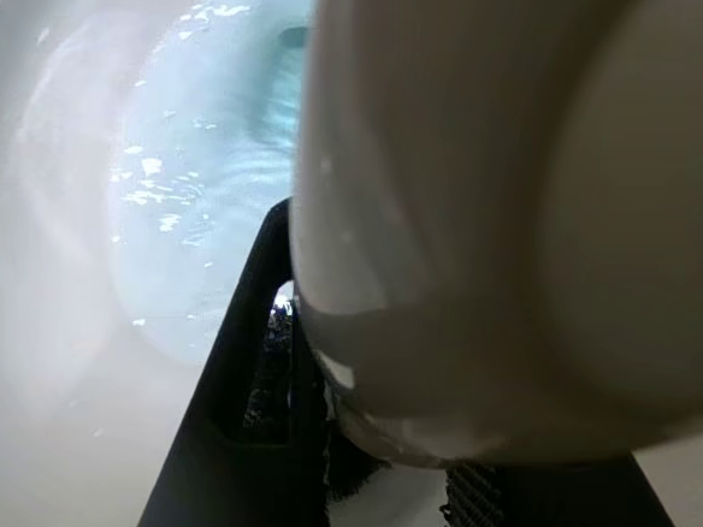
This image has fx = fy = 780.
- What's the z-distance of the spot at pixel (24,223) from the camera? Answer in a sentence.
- Measured from the camera, the spot at pixel (24,223) is 15.1 inches away.
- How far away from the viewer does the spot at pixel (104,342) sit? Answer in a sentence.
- The depth of the spot at pixel (104,342) is 15.8 inches.
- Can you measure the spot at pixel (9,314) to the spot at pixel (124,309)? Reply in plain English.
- Straight-line distance, the spot at pixel (9,314) to the spot at pixel (124,309): 2.4 inches.
